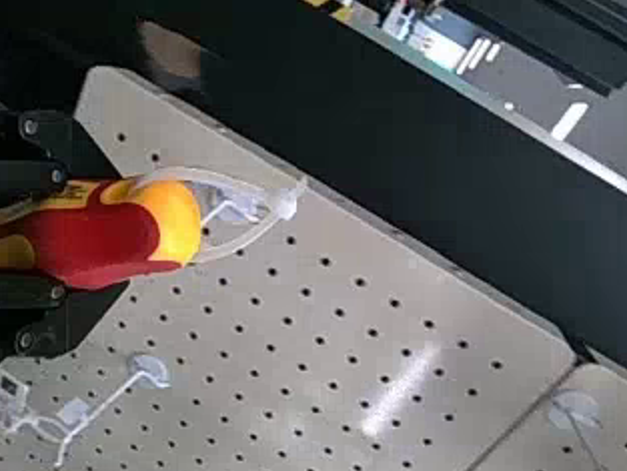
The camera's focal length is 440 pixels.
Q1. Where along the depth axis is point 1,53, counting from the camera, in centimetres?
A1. around 34.1 centimetres

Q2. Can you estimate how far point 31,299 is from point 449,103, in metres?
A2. around 0.275 metres

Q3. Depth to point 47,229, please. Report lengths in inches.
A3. around 4.4 inches

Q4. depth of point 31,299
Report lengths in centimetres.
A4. around 10.6 centimetres

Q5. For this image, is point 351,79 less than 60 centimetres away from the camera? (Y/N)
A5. Y

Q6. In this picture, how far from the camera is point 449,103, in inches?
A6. around 11.8 inches

